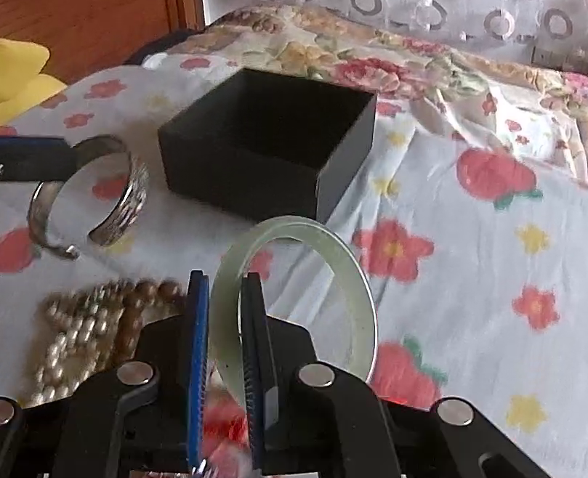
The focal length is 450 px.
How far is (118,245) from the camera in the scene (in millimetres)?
298

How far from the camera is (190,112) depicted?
331 millimetres

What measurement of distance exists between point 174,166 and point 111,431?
0.28 metres

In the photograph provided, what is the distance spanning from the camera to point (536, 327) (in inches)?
9.88

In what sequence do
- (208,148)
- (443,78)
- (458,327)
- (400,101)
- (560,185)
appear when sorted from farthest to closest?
1. (443,78)
2. (400,101)
3. (560,185)
4. (208,148)
5. (458,327)

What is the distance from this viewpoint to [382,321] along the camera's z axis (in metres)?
0.26

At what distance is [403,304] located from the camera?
10.56 inches

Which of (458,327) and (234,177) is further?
(234,177)

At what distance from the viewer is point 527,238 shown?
0.31 metres

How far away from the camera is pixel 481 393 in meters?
0.22

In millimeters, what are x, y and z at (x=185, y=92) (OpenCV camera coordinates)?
(-119, -163, 471)

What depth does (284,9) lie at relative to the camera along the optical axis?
1344mm

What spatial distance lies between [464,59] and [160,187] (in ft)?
3.80

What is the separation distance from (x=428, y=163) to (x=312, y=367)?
1.064 feet

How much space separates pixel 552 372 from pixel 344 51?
116.7 cm

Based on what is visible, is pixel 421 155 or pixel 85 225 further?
pixel 421 155

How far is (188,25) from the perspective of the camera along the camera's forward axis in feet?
4.53

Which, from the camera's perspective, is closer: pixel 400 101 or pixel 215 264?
pixel 215 264

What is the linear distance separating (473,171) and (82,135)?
37.4 centimetres

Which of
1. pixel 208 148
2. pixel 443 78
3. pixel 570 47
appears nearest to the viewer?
pixel 208 148

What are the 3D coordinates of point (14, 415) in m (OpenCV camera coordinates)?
(-0.045, 0.032, 0.061)

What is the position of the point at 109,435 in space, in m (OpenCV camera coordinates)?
(-0.027, 0.032, 0.061)

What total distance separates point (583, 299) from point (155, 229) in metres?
0.31
